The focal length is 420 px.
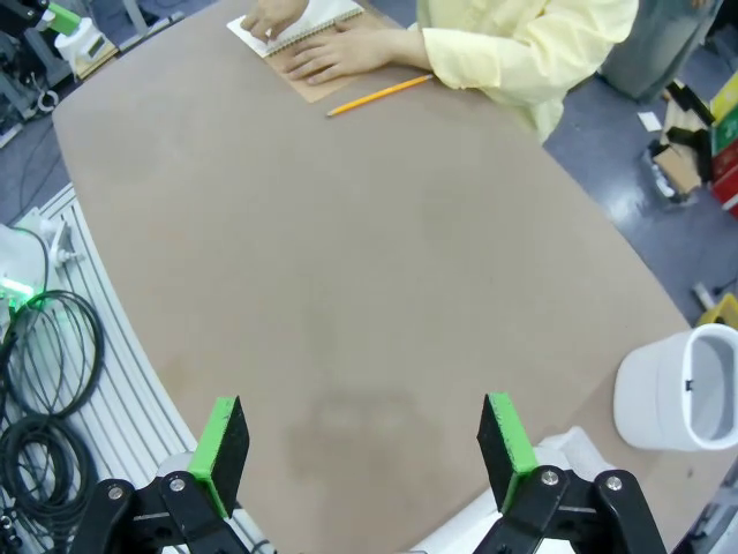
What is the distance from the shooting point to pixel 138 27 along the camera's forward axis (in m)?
1.700

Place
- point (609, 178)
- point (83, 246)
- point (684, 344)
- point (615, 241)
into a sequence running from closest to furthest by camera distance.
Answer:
1. point (684, 344)
2. point (615, 241)
3. point (83, 246)
4. point (609, 178)

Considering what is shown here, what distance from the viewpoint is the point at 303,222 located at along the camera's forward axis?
50.7 cm

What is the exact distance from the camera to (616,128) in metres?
1.714

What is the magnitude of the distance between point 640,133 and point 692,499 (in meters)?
1.939

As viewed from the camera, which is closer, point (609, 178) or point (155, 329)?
point (155, 329)

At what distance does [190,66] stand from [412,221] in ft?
1.523

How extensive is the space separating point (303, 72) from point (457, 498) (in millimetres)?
607

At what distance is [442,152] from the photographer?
0.542 meters

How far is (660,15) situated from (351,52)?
167.4 cm

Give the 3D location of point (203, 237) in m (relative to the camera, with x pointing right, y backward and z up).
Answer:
(-0.210, -0.499, 0.064)

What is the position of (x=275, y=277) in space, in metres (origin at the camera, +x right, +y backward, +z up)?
(-0.111, -0.485, 0.012)

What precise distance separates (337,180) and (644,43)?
1.886 meters

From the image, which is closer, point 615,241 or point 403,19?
point 615,241

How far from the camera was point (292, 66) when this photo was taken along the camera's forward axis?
22.65 inches

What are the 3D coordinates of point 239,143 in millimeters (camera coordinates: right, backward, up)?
(-181, -542, 201)

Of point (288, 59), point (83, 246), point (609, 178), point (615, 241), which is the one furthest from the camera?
point (609, 178)

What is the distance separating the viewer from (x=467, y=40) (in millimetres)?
518

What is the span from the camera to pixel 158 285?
18.88 inches

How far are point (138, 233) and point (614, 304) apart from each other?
636 millimetres

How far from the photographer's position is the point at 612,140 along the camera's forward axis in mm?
1691

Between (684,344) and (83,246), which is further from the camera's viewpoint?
(83,246)

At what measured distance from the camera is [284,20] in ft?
1.779
